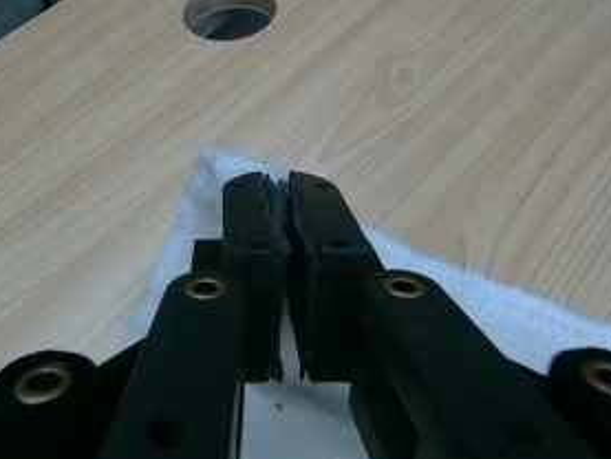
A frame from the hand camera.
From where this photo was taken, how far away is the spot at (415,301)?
about 3.0 inches

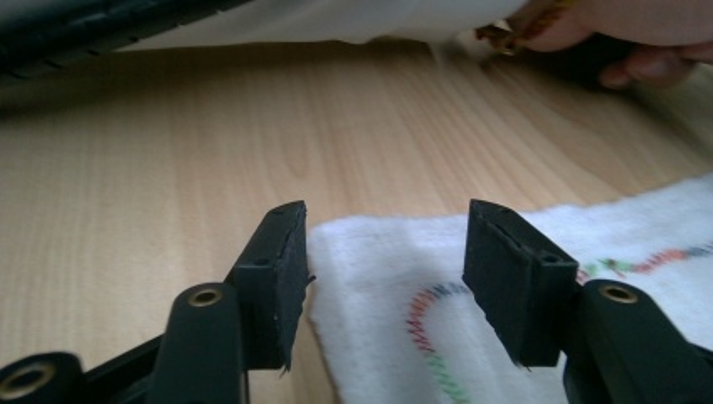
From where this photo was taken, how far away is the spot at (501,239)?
about 3.1 inches

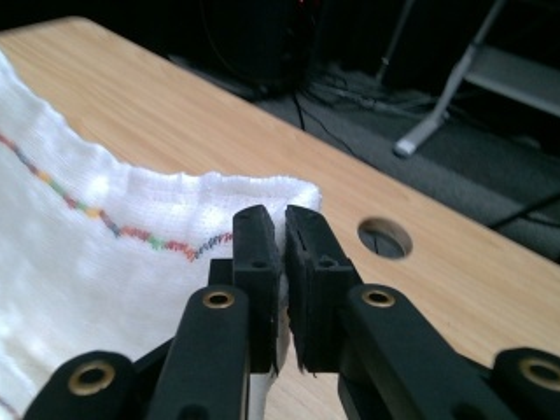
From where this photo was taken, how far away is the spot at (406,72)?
about 77.0 inches

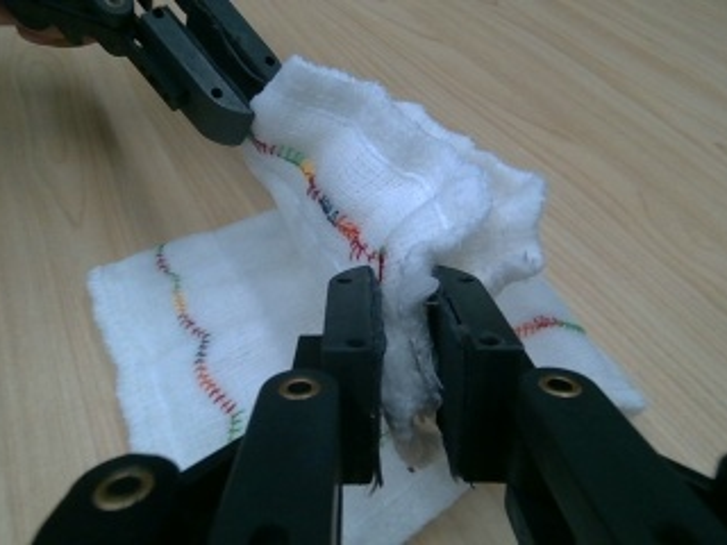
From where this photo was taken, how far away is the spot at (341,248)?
about 4.4 inches

